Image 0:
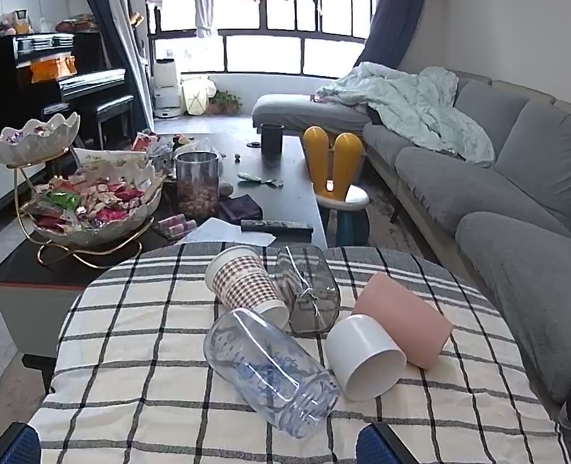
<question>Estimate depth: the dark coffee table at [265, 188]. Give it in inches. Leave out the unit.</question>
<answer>43.0</answer>
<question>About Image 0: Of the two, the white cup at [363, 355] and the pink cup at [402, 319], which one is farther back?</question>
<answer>pink cup</answer>
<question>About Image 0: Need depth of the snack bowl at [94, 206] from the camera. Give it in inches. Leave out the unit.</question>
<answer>27.1</answer>
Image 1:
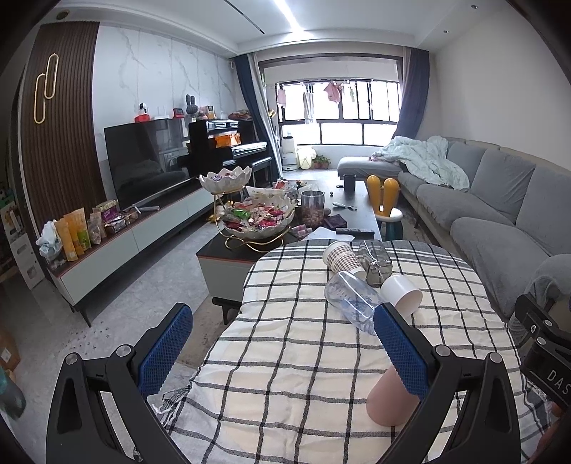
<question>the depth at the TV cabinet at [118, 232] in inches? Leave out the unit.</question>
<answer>46.2</answer>
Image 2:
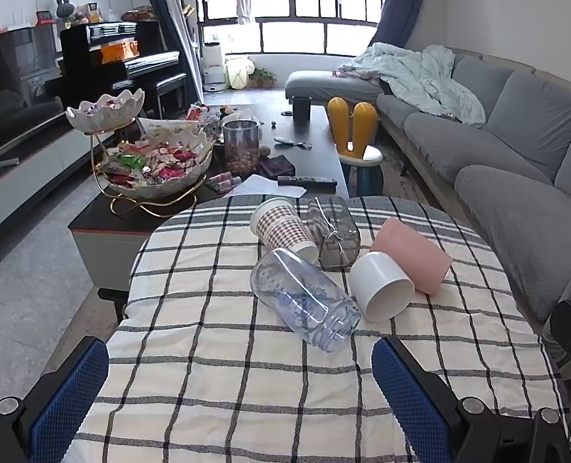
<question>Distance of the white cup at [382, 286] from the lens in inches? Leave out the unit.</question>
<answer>13.1</answer>
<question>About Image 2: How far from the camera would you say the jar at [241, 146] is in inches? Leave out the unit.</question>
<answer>33.9</answer>
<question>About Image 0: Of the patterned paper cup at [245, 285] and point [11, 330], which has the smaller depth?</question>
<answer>patterned paper cup at [245, 285]</answer>
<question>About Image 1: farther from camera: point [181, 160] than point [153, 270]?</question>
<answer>Yes.</answer>
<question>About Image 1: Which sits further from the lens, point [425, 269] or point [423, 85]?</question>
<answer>point [423, 85]</answer>
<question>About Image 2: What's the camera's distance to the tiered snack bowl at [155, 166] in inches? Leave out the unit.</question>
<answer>28.0</answer>
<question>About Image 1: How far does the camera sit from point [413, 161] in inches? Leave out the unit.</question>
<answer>75.6</answer>
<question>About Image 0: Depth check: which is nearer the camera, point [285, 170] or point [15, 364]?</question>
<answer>point [15, 364]</answer>
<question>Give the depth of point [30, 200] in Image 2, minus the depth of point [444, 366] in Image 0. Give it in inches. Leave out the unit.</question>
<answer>35.7</answer>
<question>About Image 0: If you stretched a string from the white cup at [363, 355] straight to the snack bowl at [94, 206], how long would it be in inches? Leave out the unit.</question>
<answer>23.5</answer>
